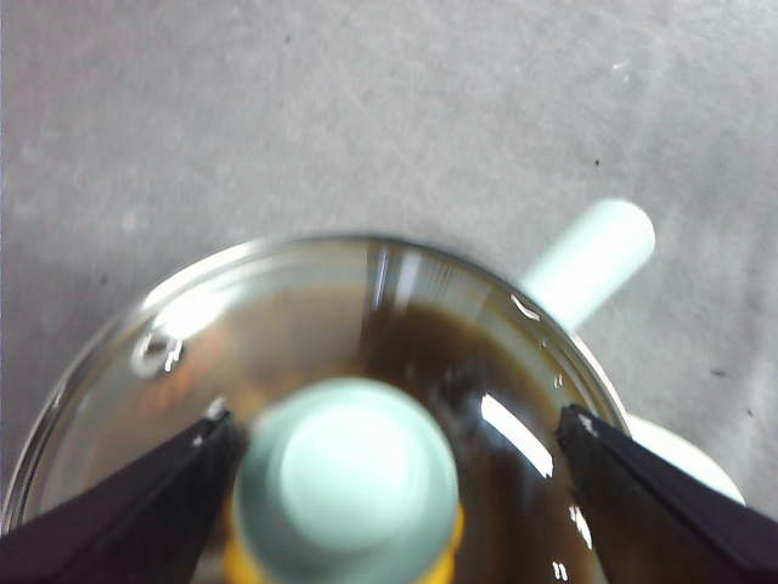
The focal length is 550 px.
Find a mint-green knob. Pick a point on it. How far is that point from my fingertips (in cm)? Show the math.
Where the fingertips would meet: at (402, 424), depth ≈ 12.3 cm
Mint-green knob: at (347, 481), depth ≈ 10.9 cm
Ahead = object depth − fingertip depth = 10.9 − 12.3 = -1.4 cm
Right of the fingertips ≈ -1.1 cm
Down from the fingertips ≈ 0.8 cm
Straight-line distance = √(ahead² + right² + down²) = √((-1.4)² + (-1.1)² + 0.8²) = 2.0 cm
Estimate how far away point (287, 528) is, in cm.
10.7
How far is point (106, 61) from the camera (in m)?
0.385
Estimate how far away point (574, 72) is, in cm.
42.6
